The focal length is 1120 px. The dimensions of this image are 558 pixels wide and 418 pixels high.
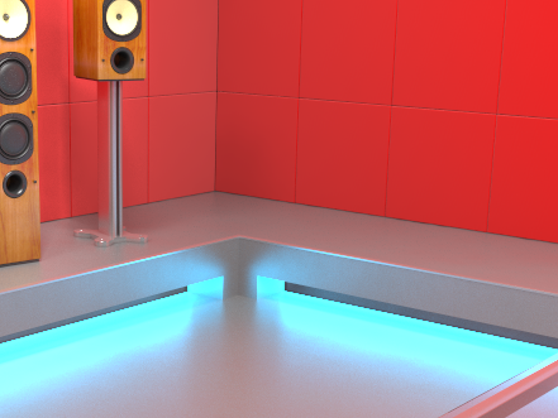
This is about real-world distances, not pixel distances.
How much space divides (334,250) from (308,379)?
88 centimetres

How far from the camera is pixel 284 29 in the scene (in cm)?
535

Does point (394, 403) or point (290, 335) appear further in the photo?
point (290, 335)

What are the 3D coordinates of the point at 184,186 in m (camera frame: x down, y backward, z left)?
(-0.11, -5.53, 0.47)

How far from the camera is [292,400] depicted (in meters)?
3.44

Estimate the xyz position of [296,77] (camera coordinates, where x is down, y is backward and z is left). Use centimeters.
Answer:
(-61, -534, -8)

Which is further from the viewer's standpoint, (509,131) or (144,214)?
(144,214)

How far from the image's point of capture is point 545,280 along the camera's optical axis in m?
4.04

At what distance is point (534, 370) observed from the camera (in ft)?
5.31

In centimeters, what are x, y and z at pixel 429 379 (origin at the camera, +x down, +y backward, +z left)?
(56, -369, -49)

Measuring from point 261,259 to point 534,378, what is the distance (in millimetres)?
3028

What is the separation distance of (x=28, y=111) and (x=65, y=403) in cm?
115

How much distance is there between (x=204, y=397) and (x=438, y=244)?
59.6 inches

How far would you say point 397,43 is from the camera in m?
5.01

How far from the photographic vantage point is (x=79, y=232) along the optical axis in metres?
4.52

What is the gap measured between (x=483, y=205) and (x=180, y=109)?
1.53 metres

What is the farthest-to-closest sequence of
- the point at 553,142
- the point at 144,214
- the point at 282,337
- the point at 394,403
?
1. the point at 144,214
2. the point at 553,142
3. the point at 282,337
4. the point at 394,403

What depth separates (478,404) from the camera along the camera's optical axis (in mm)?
1468

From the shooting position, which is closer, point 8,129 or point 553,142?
point 8,129

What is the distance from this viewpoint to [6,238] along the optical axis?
397cm

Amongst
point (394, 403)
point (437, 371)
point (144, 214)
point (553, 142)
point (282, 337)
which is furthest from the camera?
point (144, 214)

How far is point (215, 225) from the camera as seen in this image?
4851mm

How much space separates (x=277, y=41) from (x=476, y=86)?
1043 millimetres
